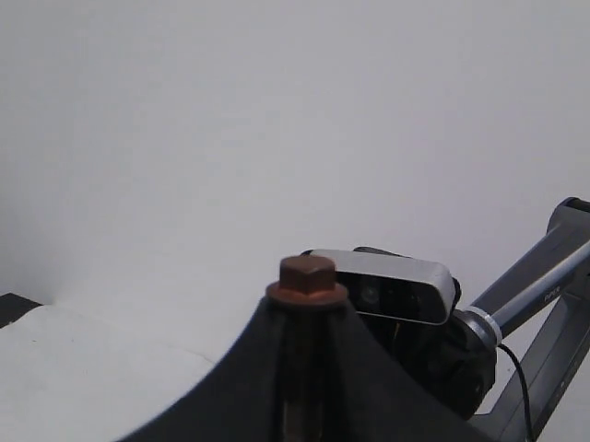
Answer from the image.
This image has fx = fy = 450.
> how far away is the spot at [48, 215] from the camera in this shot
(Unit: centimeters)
Around 75.0 centimeters.
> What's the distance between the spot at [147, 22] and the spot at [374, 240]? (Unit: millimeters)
Around 447 millimeters.
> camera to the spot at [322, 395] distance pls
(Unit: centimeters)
That's 10.6 centimeters.
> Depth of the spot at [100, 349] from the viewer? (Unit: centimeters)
The depth is 71.1 centimeters.
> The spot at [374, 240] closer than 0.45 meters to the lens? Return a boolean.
False
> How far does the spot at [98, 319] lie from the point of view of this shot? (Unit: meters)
Close to 0.762 meters.
